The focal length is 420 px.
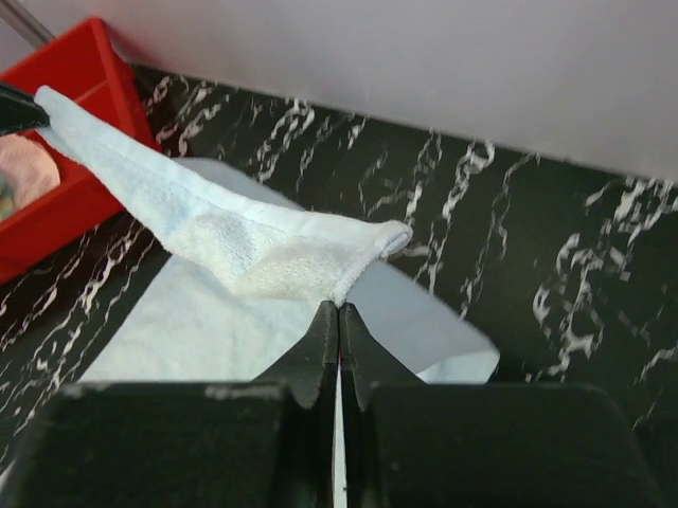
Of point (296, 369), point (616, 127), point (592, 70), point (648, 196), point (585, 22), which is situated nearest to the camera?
point (296, 369)

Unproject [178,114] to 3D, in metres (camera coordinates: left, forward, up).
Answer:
(0.218, 0.546, 0.190)

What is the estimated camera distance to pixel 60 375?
0.425m

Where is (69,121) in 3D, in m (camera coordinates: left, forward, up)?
(0.182, 0.273, 0.092)

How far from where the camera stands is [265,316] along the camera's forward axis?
1.260ft

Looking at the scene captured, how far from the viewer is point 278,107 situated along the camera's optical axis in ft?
1.632

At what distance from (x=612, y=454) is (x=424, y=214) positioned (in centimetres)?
36.0

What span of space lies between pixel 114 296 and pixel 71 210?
10.9cm

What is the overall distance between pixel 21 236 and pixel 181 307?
20.6cm

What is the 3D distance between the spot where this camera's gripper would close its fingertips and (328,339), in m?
0.042

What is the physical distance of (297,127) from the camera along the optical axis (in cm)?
47.5

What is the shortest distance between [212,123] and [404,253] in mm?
312

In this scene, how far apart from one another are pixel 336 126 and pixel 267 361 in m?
0.261

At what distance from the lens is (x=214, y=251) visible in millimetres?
219

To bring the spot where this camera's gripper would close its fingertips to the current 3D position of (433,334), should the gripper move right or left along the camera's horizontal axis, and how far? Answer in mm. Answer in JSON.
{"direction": "right", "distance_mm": 73}

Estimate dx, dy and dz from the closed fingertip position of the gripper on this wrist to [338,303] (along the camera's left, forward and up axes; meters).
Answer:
(0.000, 0.003, 0.003)

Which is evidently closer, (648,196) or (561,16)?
(561,16)

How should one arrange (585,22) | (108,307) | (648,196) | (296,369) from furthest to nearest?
(108,307) → (648,196) → (585,22) → (296,369)

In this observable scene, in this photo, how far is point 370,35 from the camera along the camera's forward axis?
351 millimetres

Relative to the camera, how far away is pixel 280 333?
37.3 cm

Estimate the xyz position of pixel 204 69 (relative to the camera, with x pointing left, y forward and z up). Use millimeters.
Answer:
(181, 540, 248)

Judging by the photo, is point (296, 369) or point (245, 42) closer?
point (296, 369)

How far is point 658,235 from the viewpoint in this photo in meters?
0.318

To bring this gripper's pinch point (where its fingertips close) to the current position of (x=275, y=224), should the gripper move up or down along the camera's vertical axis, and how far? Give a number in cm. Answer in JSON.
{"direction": "up", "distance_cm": 3.6}

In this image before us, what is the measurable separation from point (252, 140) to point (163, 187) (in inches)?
10.26

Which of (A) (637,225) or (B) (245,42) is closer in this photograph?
(A) (637,225)

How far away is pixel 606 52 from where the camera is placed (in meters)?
0.265
